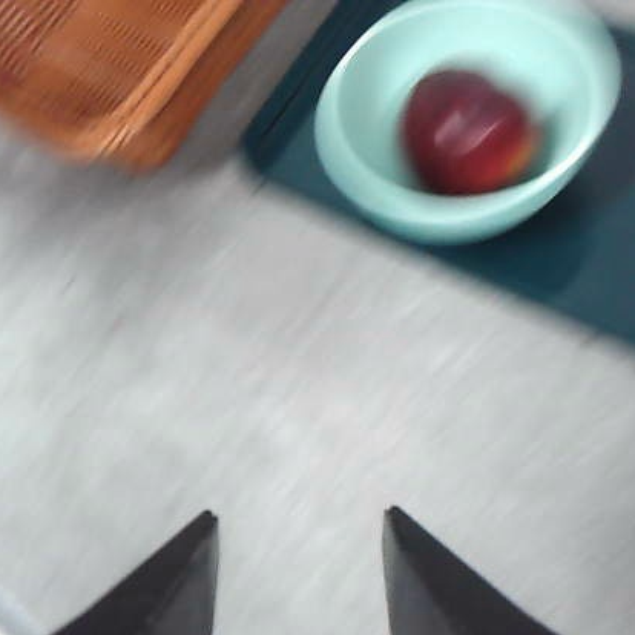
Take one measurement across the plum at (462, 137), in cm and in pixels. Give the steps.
Physical span: about 5.9 cm
Opposite edges: (407, 101), (519, 174)
Span in the image = sqrt((519 - 407)^2 + (174 - 101)^2) = 134 px
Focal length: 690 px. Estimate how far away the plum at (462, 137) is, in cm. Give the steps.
Distance from the camera = focal length * physical span / span in the image = 690 * 5.9 / 134 = 30.4 cm
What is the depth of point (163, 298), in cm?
37.4
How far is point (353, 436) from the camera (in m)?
0.32
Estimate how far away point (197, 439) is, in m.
0.34
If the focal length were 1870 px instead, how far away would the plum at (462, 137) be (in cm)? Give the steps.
Distance from the camera = focal length * physical span / span in the image = 1870 * 5.9 / 134 = 82.3 cm
